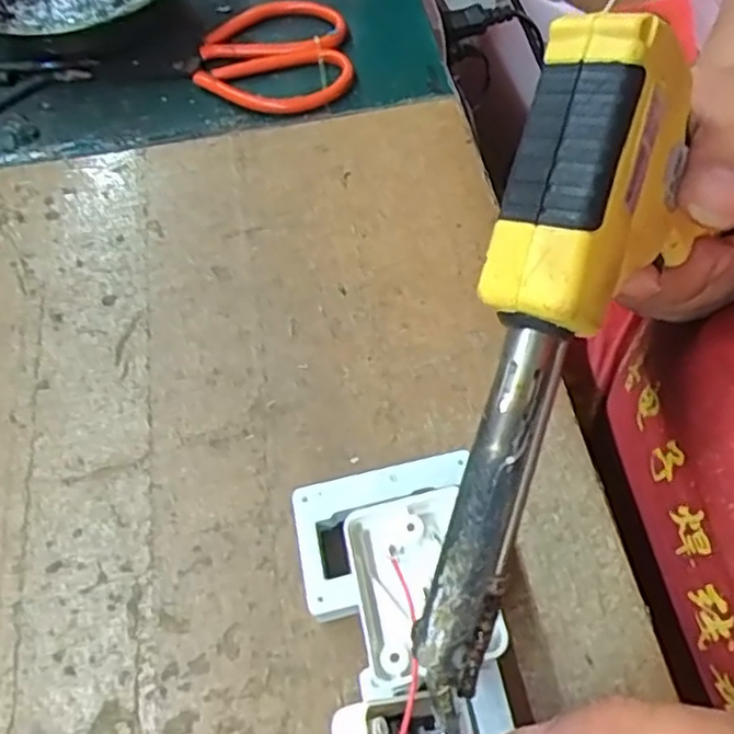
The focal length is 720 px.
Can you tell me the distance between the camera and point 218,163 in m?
0.33

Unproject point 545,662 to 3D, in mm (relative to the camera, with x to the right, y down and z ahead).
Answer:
(55, 90, 229)

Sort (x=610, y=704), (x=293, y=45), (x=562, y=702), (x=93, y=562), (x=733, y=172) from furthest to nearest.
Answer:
1. (x=293, y=45)
2. (x=93, y=562)
3. (x=562, y=702)
4. (x=733, y=172)
5. (x=610, y=704)

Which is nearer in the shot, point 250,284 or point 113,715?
point 113,715

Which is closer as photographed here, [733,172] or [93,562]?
[733,172]

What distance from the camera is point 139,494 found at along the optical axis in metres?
0.26

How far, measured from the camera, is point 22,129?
13.75 inches

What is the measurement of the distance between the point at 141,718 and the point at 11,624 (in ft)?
0.17

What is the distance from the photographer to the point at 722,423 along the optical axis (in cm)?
23.1

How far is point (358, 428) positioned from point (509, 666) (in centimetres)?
9.8

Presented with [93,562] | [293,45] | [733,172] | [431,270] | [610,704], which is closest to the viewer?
[610,704]

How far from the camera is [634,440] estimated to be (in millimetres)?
298

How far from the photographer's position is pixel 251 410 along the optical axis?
0.28 meters

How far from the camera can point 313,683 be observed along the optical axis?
0.23 m

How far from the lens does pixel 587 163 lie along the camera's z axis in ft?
0.54

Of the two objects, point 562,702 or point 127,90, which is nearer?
point 562,702

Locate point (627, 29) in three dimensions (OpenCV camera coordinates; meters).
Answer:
(0.063, -0.082, 0.165)

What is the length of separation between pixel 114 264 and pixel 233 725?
0.18 metres

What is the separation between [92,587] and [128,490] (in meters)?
0.03

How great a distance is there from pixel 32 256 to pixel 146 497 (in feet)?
0.40

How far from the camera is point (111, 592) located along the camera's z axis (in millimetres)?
249

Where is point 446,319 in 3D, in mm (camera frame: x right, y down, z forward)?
(32, -19, 287)

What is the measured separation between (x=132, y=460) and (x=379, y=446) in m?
0.09
